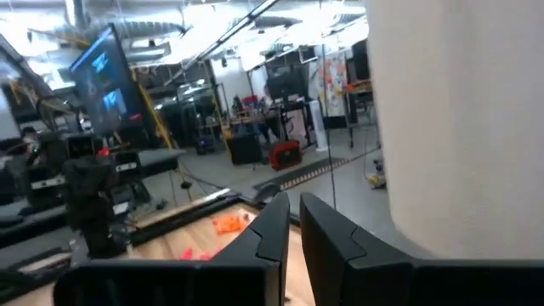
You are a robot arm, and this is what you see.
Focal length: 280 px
[request] Where's the tall white cylinder near (459,127) relative to the claw, left or right?
[reply] right
[request] How far off is the tall white cylinder near (459,127) from whoever took this picture (m)? Leave out the unit.
[reply] 0.129
[request] Looking through the wrist camera, do I go up or down to face the tall white cylinder near (459,127) head-on?
[reply] up
